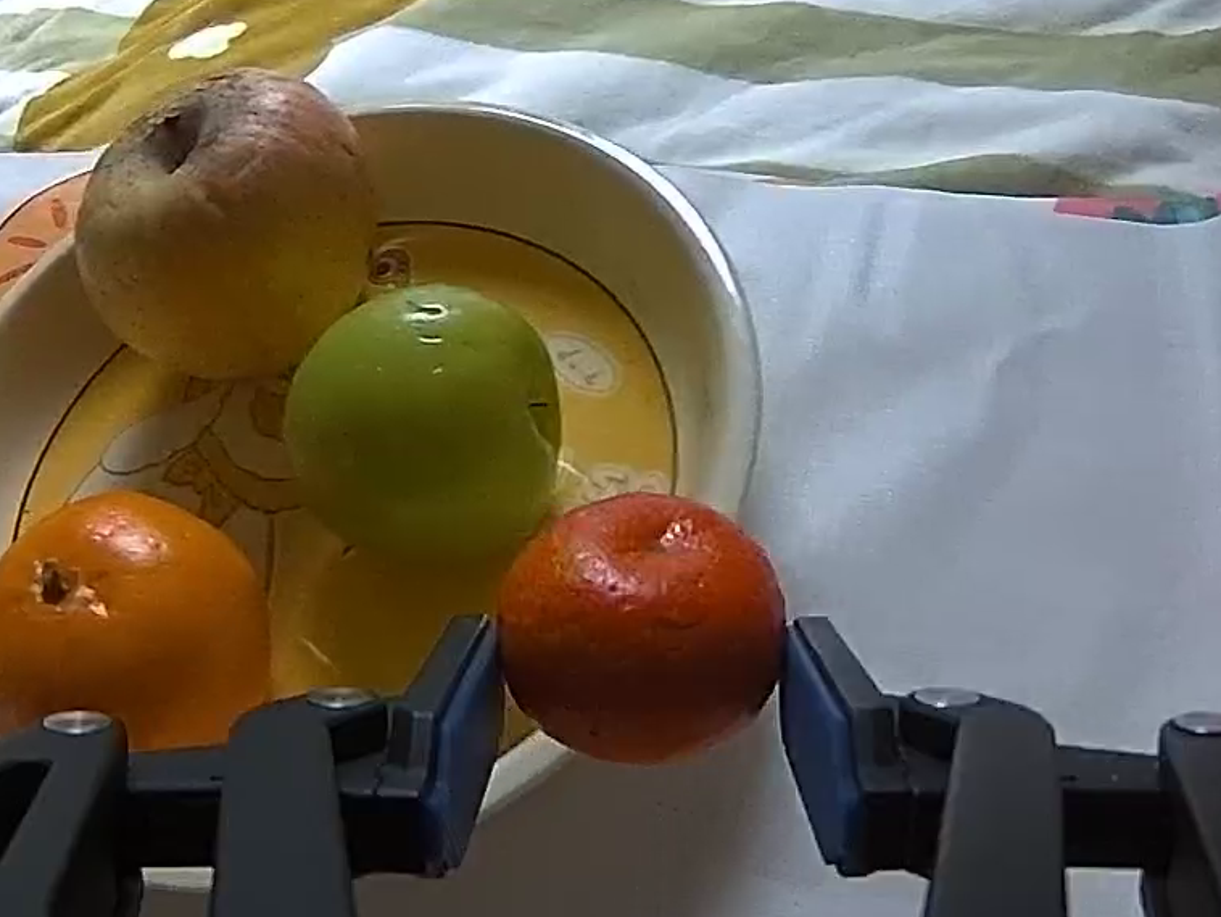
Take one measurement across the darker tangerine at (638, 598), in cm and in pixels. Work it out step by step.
Real size ≈ 3.2 cm
Opposite edges: (625, 495), (660, 762)
Size in the image = √((660 - 625)² + (762 - 495)²) = 269 px
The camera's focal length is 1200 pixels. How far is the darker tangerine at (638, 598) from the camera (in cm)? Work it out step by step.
Distance = focal length × real size / size in the image = 1200 × 3.2 / 269 = 14.3 cm
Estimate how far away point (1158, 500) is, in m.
0.23
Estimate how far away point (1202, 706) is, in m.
0.20
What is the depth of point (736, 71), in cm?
63.4
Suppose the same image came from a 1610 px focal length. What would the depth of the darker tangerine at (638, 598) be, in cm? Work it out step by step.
Distance = focal length × real size / size in the image = 1610 × 3.2 / 269 = 19.2 cm
